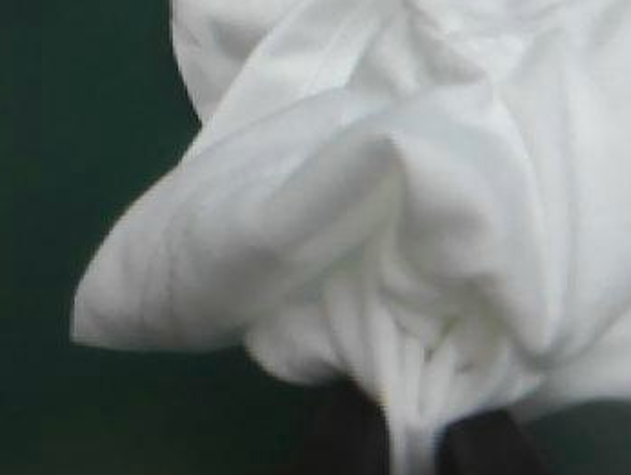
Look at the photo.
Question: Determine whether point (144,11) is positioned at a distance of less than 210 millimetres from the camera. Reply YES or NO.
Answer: NO

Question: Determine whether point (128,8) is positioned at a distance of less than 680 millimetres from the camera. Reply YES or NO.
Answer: YES

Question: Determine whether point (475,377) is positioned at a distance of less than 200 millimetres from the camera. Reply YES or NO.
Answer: YES

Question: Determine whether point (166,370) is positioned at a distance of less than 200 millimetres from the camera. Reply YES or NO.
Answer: NO

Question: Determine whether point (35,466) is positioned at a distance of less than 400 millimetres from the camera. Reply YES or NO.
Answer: YES

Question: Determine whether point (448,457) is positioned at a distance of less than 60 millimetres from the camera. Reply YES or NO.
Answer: NO

